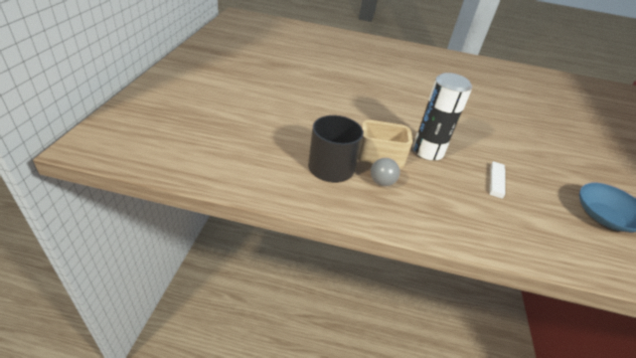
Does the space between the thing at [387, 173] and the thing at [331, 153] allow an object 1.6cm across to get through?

Yes.

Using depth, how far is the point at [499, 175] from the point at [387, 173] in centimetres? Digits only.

20.3

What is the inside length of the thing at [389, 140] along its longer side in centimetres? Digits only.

6.6

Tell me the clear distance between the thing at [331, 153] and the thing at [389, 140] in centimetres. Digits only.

1.4

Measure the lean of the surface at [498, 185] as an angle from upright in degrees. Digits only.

90

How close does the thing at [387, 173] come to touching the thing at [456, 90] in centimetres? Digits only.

7.9

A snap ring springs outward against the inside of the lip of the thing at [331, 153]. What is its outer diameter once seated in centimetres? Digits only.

6.9

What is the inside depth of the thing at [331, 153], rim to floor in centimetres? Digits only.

6.5

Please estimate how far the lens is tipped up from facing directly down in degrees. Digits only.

49

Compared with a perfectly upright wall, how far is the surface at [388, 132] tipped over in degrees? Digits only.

0

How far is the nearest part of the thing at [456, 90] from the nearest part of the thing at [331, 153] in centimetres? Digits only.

11.4

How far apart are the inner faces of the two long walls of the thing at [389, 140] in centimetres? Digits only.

4.5

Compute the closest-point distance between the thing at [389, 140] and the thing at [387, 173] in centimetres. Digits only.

1.9

